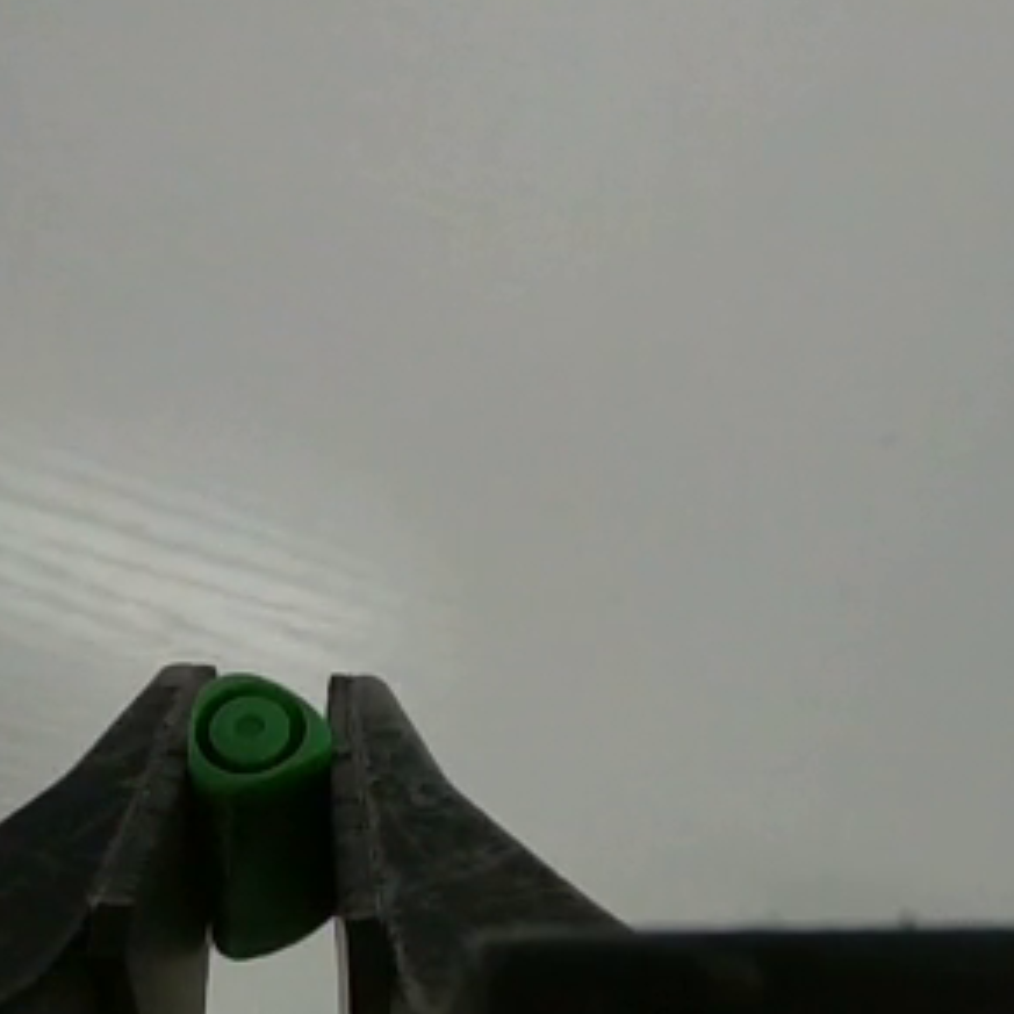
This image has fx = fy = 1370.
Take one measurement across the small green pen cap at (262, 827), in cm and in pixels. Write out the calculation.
Physical size: about 2.6 cm
Edge pixels: (259, 677), (265, 952)
Size in pixels = sqrt((265 - 259)^2 + (952 - 677)^2) = 275 px
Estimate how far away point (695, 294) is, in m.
0.375
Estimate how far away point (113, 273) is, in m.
0.285
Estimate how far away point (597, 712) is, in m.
0.363
